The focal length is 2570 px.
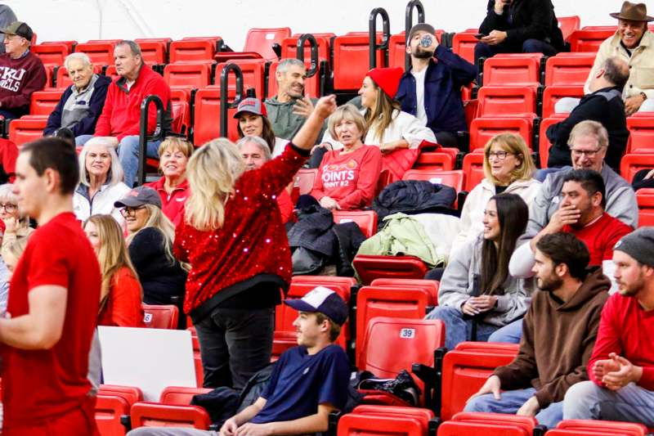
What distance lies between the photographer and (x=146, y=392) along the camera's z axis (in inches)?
432

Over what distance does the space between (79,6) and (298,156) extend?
15360 mm

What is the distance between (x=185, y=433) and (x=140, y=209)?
10.0 feet

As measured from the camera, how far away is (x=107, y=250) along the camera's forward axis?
11.5m

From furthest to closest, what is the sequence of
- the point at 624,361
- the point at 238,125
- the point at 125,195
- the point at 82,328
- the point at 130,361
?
the point at 238,125
the point at 125,195
the point at 130,361
the point at 624,361
the point at 82,328

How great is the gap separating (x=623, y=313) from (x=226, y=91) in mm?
7193

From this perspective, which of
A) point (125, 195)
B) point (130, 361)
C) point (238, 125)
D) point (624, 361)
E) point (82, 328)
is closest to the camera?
point (82, 328)

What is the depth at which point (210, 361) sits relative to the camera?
34.3ft

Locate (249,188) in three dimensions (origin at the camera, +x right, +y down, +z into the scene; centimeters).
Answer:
(-30, -11, 991)

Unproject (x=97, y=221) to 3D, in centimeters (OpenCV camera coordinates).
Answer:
(-103, 1, 1148)

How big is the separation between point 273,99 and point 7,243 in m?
3.15

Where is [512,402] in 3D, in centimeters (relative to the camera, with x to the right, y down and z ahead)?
(69, 69, 962)

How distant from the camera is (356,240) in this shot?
13.1 meters

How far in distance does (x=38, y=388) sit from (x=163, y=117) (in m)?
9.82

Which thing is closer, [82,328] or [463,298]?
[82,328]

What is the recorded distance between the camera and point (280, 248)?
10.1 m

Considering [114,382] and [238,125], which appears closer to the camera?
[114,382]

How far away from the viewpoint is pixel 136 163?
16344 mm

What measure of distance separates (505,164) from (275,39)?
353 inches

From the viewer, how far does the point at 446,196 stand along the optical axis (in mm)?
13820

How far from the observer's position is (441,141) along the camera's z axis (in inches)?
630

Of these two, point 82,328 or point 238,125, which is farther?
point 238,125

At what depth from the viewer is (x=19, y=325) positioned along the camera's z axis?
6359mm
